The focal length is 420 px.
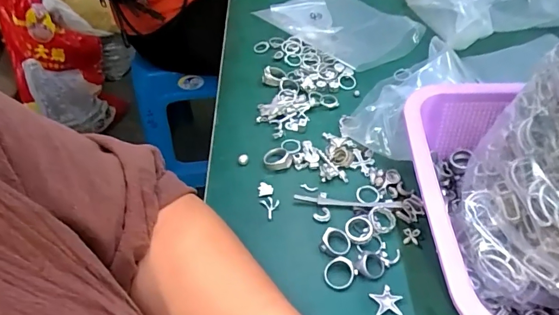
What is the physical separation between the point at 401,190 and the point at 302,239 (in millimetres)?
106

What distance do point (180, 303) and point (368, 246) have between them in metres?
0.163

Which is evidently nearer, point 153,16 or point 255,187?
point 255,187

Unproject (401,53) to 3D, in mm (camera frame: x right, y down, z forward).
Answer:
(153, -130, 521)

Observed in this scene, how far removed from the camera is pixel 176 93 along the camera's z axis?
96.4 cm

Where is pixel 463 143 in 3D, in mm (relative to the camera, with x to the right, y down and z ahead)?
(169, -13, 382)

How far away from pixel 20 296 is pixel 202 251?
11.9 centimetres

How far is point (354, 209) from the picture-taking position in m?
0.371

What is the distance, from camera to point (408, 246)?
0.351 m

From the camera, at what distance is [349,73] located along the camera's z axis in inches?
19.46

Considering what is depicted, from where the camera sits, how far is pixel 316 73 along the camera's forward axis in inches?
19.26

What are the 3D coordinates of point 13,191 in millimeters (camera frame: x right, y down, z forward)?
(-113, 15, 177)

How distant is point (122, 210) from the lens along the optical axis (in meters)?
0.259

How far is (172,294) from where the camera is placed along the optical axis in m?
0.265

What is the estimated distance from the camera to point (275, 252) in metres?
0.352

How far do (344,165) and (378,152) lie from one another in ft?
0.121

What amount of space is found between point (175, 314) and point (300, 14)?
0.439 m

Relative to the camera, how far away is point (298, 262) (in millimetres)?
343

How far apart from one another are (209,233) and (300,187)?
0.126m

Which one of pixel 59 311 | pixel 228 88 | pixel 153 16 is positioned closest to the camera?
pixel 59 311

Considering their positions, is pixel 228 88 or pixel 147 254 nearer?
pixel 147 254

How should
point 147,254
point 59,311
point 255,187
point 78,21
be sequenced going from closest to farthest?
point 59,311 → point 147,254 → point 255,187 → point 78,21

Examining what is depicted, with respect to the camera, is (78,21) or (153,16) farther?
(78,21)
